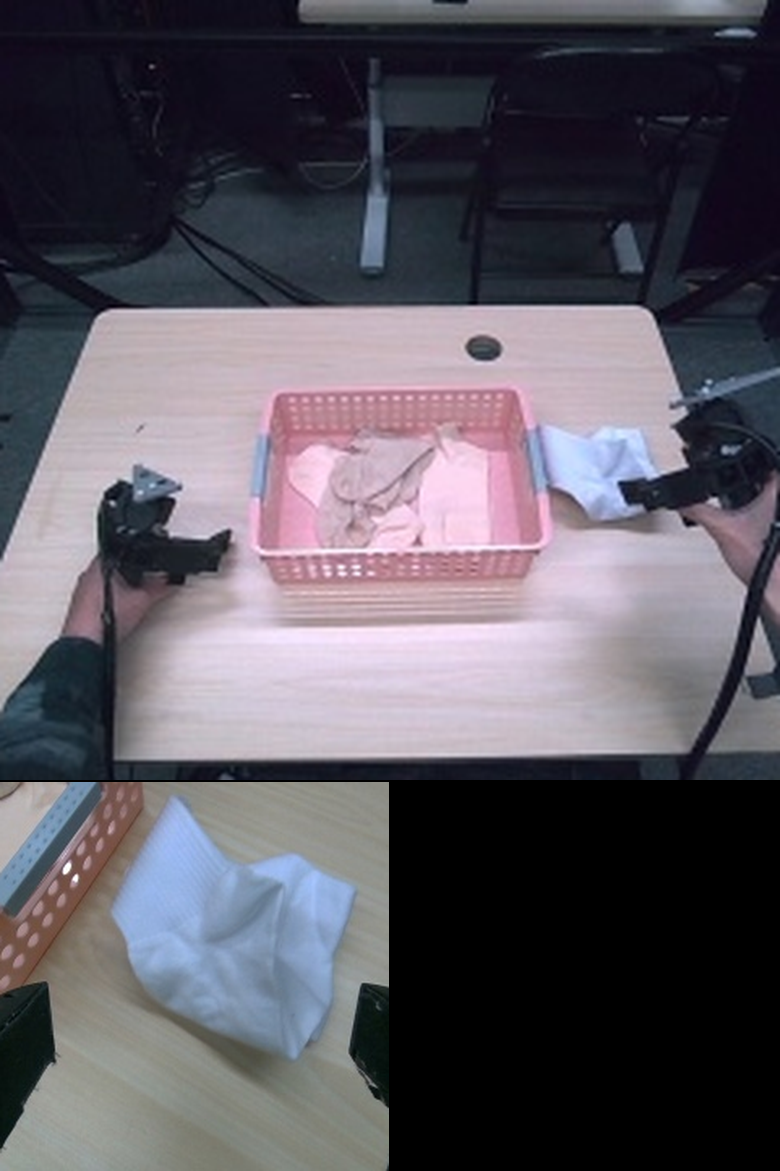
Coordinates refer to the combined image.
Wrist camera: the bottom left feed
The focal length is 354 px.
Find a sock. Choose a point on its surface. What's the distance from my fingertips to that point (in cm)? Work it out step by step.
Where the fingertips would meet: pixel (198, 996), depth ≈ 11.2 cm
Sock: pixel (242, 964), depth ≈ 17.3 cm
Ahead = object depth − fingertip depth = 17.3 − 11.2 = 6.1 cm
Right of the fingertips ≈ 2.6 cm
Down from the fingertips ≈ -1.2 cm
Total distance = √(ahead² + right² + down²) = √(6.1² + 2.6² + (-1.2)²) = 6.7 cm
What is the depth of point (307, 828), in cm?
25.1
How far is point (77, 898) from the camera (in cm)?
23.2
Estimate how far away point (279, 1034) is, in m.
0.17
